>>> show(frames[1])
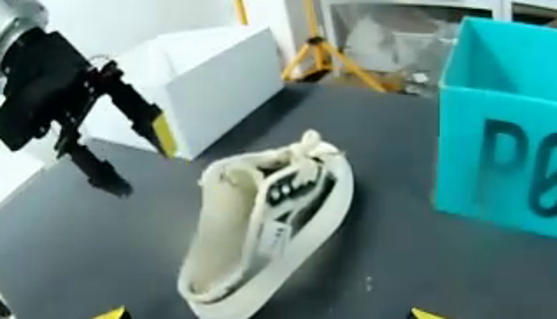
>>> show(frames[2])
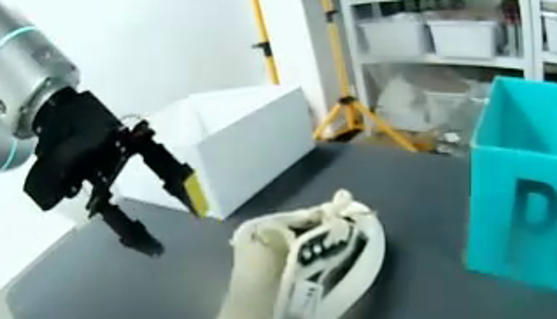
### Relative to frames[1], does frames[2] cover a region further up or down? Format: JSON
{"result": "up"}

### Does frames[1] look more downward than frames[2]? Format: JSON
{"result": "yes"}

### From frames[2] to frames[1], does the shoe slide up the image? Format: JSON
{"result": "yes"}

